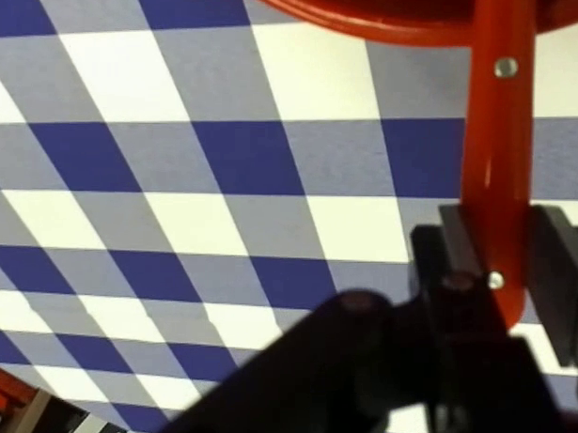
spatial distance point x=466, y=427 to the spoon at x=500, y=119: 8 centimetres
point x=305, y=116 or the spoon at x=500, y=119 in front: the spoon at x=500, y=119
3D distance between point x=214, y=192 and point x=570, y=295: 22 centimetres
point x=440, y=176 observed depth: 28 centimetres
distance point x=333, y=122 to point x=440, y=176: 5 centimetres
